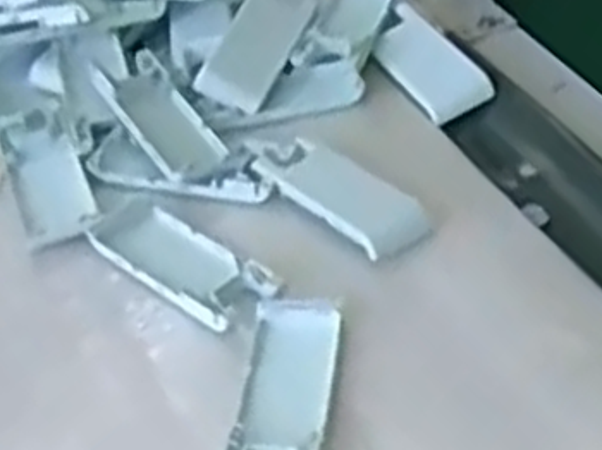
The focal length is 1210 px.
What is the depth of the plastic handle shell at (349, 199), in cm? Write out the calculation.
Opposite edges: (250, 139), (404, 249)
True size ≈ 9.3 cm
Size in pixels = √((404 - 250)² + (249 - 139)²) = 189 px
Depth = focal length × true size / size in pixels = 1210 × 9.3 / 189 = 59.5 cm
